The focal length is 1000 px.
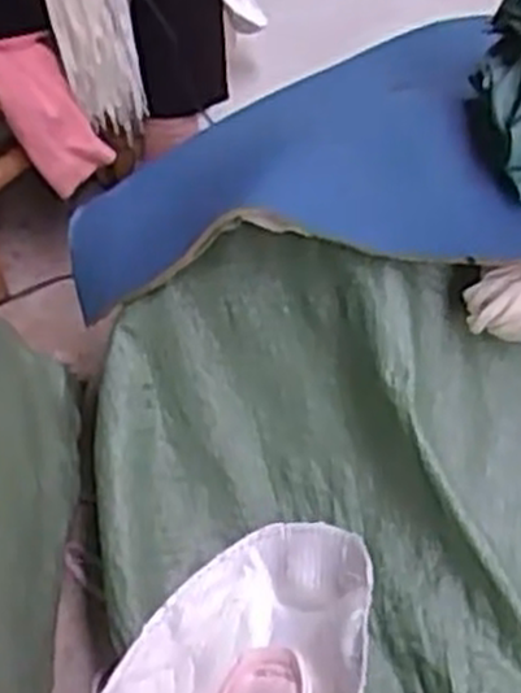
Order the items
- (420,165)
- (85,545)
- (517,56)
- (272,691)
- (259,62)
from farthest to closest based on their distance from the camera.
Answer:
(259,62)
(85,545)
(420,165)
(517,56)
(272,691)

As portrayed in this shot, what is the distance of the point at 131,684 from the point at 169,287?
430 millimetres

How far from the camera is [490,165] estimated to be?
31.36 inches

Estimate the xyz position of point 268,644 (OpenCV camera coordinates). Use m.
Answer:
(0.004, 0.159, 0.521)

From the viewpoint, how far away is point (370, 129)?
896mm

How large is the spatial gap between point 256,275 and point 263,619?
39.5 centimetres

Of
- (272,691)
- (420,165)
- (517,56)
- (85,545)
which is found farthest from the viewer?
(85,545)

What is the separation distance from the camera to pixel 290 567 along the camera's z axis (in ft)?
1.77

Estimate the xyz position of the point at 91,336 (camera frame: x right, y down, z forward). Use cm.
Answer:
(-18.7, -0.8, 114.7)

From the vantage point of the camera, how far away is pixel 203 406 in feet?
2.94

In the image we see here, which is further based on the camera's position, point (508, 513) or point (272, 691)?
point (508, 513)

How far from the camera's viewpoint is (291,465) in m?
0.87

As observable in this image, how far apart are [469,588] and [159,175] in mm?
473

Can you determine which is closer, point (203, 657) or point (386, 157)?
point (203, 657)

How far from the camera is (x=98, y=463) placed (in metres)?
0.87

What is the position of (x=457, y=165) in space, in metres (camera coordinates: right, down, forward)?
(0.161, -0.144, 0.832)

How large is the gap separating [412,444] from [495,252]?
0.17m

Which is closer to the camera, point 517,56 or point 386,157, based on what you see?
point 517,56

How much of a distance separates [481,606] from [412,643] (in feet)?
0.21

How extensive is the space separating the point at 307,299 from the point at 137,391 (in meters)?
0.17

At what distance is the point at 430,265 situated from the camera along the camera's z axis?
814mm

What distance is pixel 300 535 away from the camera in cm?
53.9

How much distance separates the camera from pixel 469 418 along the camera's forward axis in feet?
2.72
